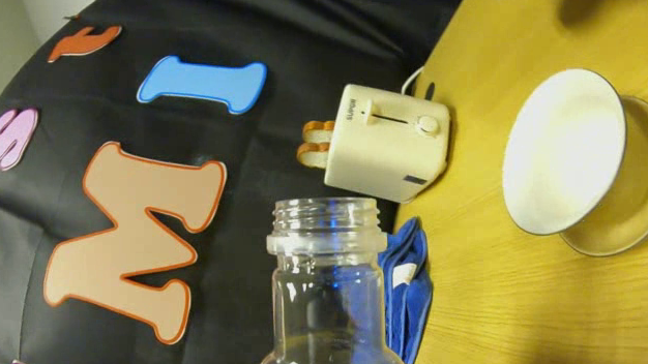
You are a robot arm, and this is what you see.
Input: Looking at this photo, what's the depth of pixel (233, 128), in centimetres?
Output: Around 58.7cm.
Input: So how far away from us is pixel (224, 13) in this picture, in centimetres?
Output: About 67.5cm.
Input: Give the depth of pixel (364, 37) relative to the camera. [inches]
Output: The depth is 26.8in.
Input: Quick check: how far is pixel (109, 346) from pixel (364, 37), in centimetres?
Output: 86.6cm
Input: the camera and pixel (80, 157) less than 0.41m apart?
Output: no
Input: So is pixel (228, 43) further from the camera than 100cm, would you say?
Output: no
